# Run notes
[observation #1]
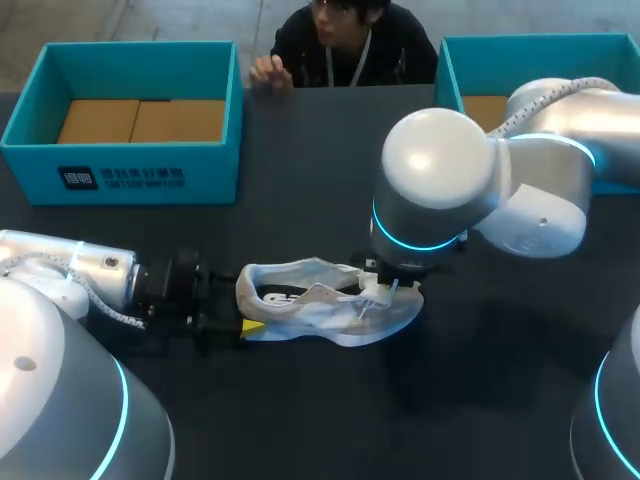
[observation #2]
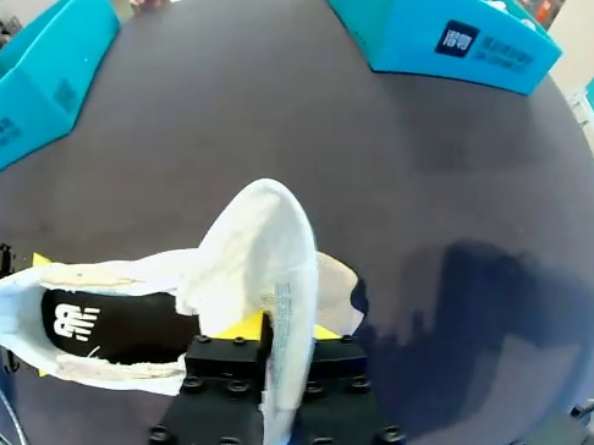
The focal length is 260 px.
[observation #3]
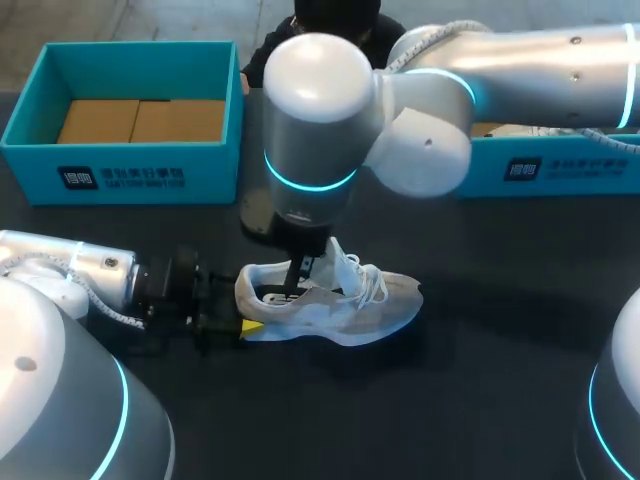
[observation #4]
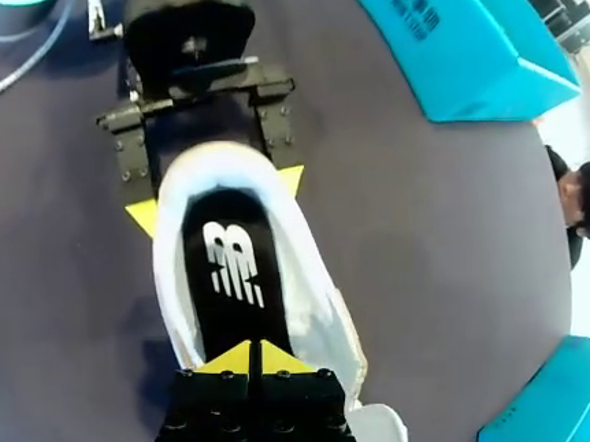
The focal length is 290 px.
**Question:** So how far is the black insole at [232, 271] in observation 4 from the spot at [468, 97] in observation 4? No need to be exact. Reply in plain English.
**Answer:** Straight-line distance, the black insole at [232, 271] in observation 4 to the spot at [468, 97] in observation 4: 27 centimeters.

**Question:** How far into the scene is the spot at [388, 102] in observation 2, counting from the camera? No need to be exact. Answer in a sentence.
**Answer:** The camera is separated from the spot at [388, 102] in observation 2 by 25 centimeters.

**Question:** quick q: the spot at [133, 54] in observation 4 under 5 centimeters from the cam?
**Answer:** no

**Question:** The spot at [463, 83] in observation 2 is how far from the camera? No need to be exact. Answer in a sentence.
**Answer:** The spot at [463, 83] in observation 2 sits 28 centimeters from the camera.

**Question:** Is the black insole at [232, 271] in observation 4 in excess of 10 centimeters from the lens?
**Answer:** yes

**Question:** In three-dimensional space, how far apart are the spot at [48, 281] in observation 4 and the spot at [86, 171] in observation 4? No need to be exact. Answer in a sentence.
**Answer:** A straight line from the spot at [48, 281] in observation 4 to the spot at [86, 171] in observation 4 would be 10 centimeters long.

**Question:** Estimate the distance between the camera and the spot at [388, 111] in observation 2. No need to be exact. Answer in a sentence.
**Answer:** The spot at [388, 111] in observation 2 lies at roughly 25 centimeters from the camera.

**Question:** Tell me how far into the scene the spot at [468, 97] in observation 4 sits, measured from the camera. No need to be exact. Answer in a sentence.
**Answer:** The range from the camera to the spot at [468, 97] in observation 4 is 23 centimeters.

